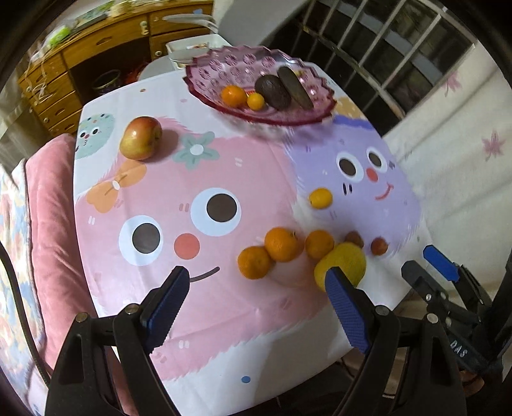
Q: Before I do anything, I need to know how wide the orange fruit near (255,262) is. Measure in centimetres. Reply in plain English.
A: About 3.9 centimetres across.
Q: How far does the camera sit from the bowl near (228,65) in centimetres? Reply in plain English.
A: Roughly 32.7 centimetres.
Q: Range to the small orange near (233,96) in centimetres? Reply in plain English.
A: Close to 29.6 centimetres.
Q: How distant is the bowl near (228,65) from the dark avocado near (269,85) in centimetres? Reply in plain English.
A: About 11.9 centimetres, straight-line.
